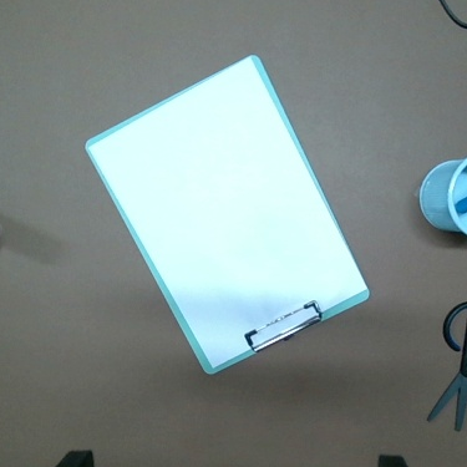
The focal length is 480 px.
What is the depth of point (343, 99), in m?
0.546
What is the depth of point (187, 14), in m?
0.533
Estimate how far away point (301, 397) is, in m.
0.597
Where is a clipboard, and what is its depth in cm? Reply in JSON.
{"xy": [224, 213], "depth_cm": 56.3}
